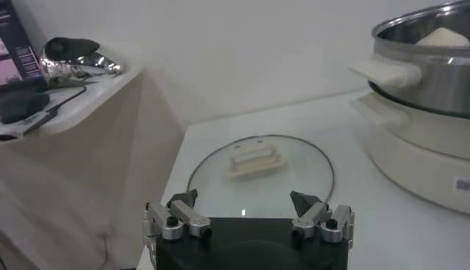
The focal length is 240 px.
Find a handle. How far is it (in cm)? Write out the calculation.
Location: (389, 73)
Opposite edges: (354, 64), (420, 81)
Size in the image = sqrt((420 - 354)^2 + (81 - 64)^2) = 68 px
Physical size: about 8.1 cm
Distance = focal length * physical size / size in the image = 240 * 8.1 / 68 = 28.6 cm
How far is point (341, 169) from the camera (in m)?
0.441
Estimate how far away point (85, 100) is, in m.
0.453
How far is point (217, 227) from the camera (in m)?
0.158
